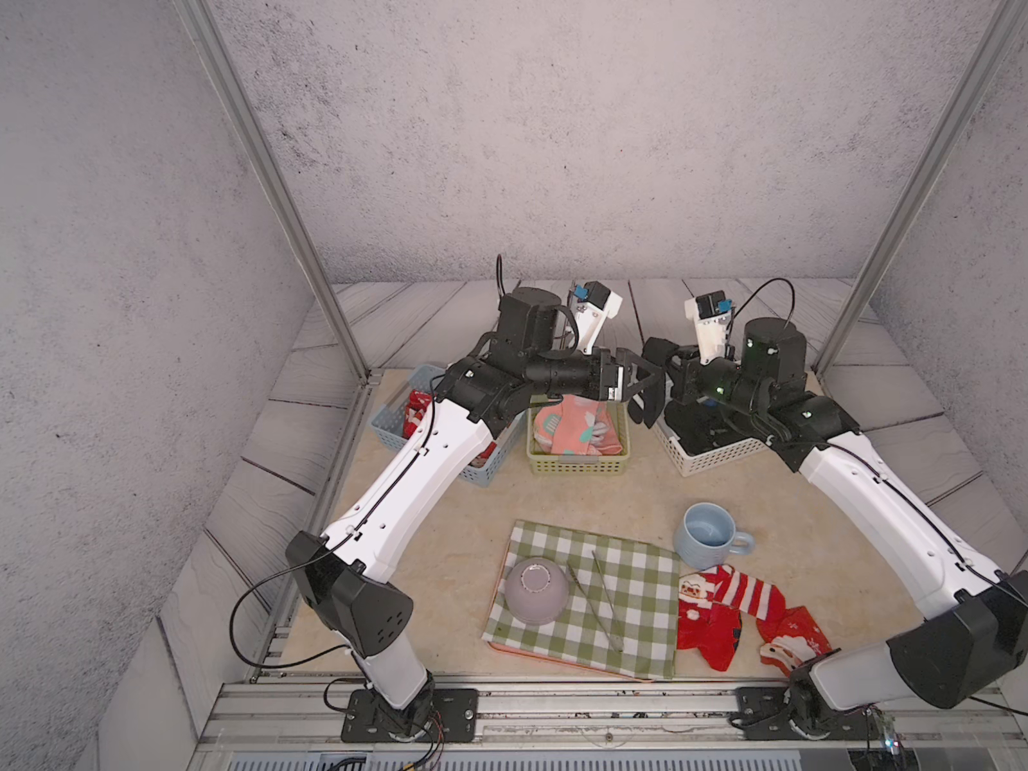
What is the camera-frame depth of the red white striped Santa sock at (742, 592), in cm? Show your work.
Edge pixels: (701, 572), (784, 613)
Actual size ≈ 15.5 cm
Size in the image = √((784 − 701)² + (613 − 572)²) = 93 px
Focal length ≈ 490 px
Distance = focal length × actual size ÷ size in the image = 490 × 15.5 ÷ 93 = 81.7 cm
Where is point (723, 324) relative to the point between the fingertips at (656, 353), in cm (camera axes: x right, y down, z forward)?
6.7, -2.6, -11.1
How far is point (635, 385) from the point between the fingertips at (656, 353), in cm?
15.3
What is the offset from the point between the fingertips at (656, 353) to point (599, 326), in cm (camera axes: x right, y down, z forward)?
-9.7, -2.0, -13.7
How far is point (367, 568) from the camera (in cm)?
42.8
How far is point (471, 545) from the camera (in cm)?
94.1
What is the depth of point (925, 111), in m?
0.83
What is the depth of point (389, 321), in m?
1.16
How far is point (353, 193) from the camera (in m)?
0.93
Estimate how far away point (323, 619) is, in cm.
48.9
